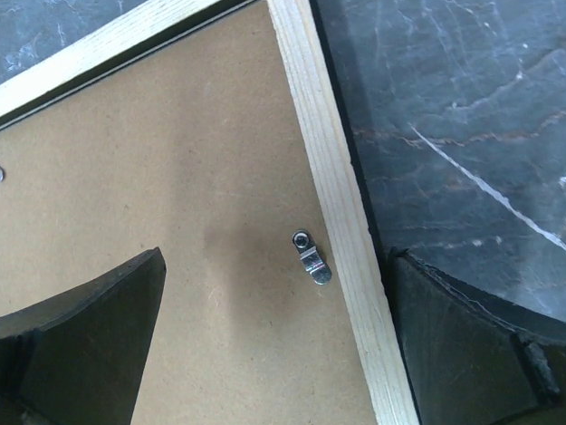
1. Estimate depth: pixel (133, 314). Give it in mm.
Its depth is about 116 mm.
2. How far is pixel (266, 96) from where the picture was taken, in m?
Pixel (266, 96) sits about 0.165 m away.
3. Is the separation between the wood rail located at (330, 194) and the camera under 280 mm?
Yes.
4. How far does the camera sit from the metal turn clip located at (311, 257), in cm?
Maybe 15.9 cm.
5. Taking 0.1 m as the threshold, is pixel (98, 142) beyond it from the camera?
Yes.
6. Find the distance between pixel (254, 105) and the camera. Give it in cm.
About 16.7 cm from the camera.
